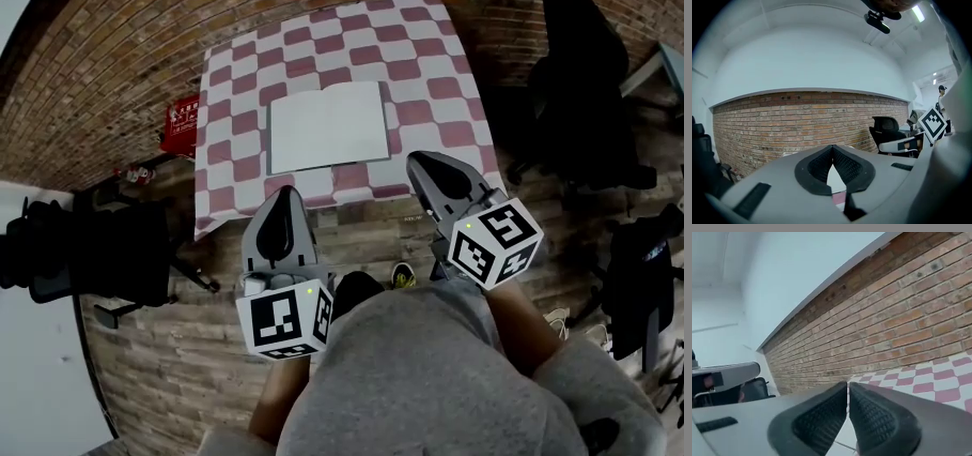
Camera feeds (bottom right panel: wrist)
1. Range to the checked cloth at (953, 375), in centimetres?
34.6 cm from the camera.
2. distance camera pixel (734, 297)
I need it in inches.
About 94.4 in.
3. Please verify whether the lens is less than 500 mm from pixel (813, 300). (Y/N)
N.
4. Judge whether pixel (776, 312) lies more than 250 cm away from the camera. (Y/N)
N.
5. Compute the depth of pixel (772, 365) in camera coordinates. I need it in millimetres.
Maybe 2312 mm.
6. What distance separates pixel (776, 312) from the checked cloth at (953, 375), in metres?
That's roughly 1.484 m.
